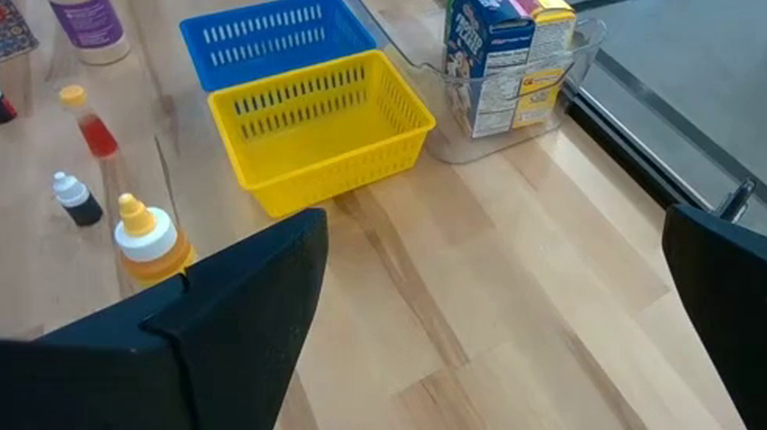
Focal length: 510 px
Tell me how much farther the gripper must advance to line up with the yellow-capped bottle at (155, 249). 139 mm
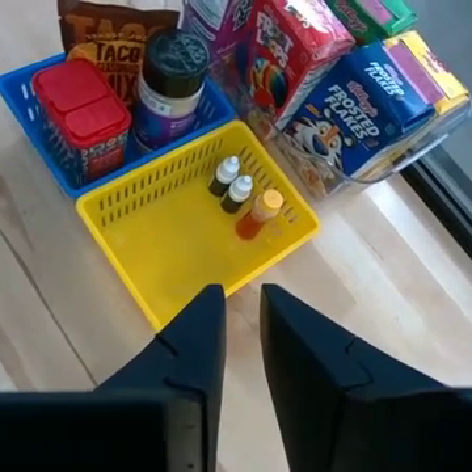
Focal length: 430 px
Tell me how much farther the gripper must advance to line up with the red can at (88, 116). 200 mm
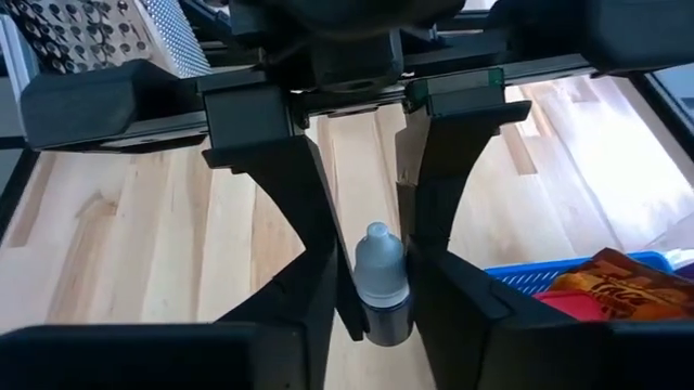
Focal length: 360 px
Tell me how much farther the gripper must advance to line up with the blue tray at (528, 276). 130 mm
